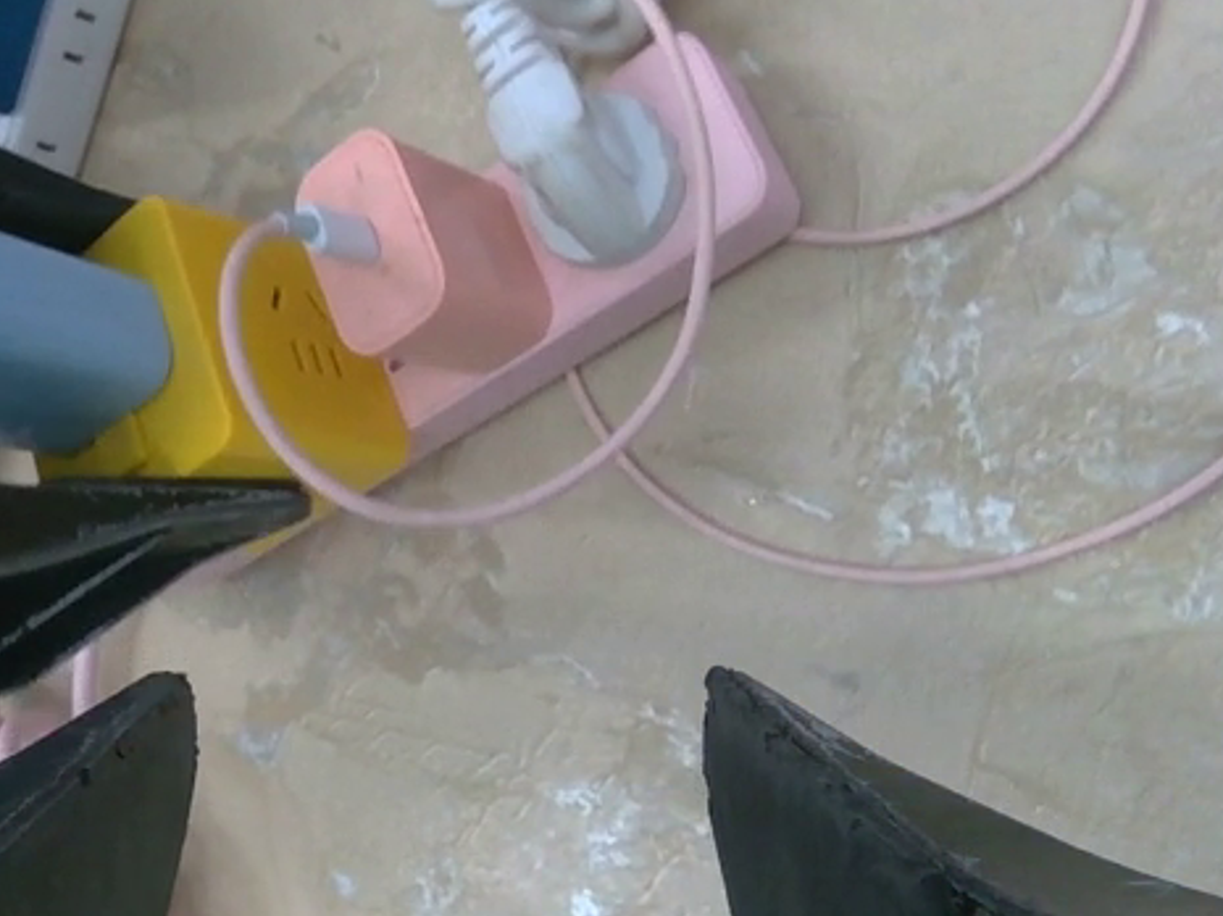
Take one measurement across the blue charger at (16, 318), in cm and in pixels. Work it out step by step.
Real span ≈ 3.8 cm
Opposite edges: (1, 443), (26, 242)
Apparent span = √((26 - 1)² + (443 - 242)²) = 203 px
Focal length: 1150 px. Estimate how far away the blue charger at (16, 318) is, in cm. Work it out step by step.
Depth = focal length × real span / apparent span = 1150 × 3.8 / 203 = 21.5 cm
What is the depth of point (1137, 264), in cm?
21.4
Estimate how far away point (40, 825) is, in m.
0.092
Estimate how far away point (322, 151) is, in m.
0.322
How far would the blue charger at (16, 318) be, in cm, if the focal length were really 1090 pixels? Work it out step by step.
Depth = focal length × real span / apparent span = 1090 × 3.8 / 203 = 20.4 cm
